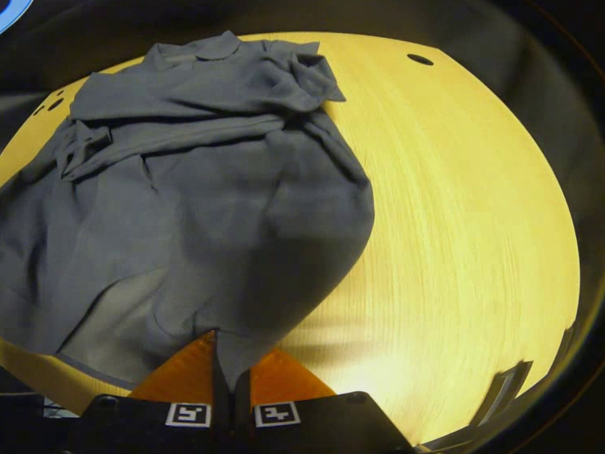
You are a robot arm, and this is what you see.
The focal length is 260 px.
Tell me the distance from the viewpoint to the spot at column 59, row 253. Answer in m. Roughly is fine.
I'd estimate 0.17m.
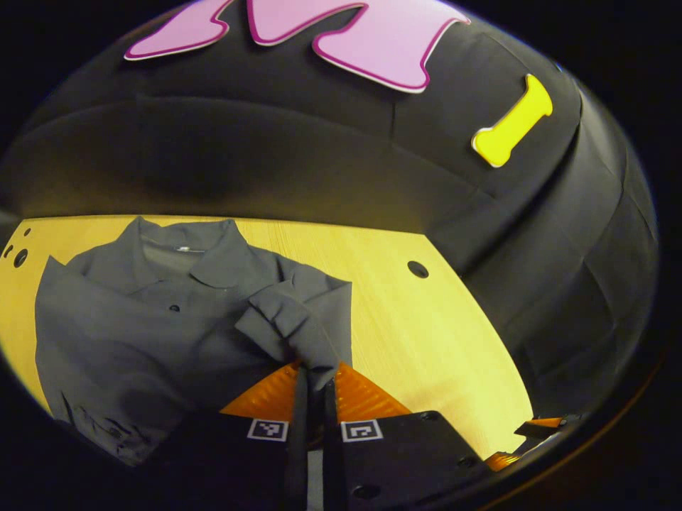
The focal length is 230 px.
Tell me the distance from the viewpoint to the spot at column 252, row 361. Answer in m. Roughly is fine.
I'd estimate 0.17m.
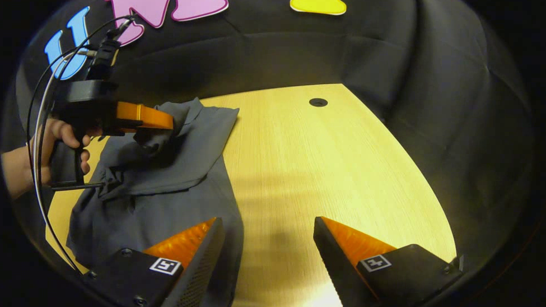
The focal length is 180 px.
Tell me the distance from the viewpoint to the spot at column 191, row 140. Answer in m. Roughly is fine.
I'd estimate 0.41m.
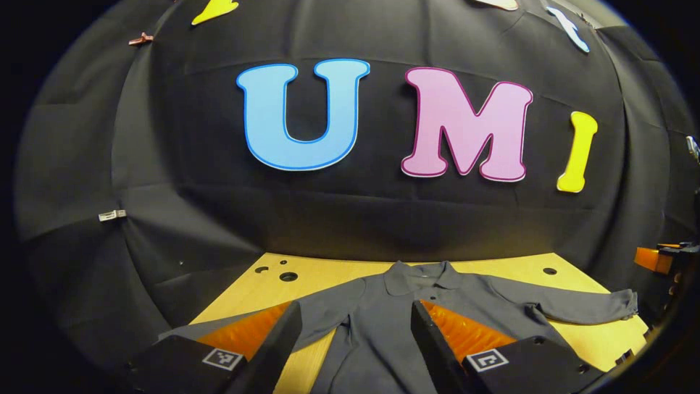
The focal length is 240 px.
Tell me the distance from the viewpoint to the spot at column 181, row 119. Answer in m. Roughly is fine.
I'd estimate 0.54m.
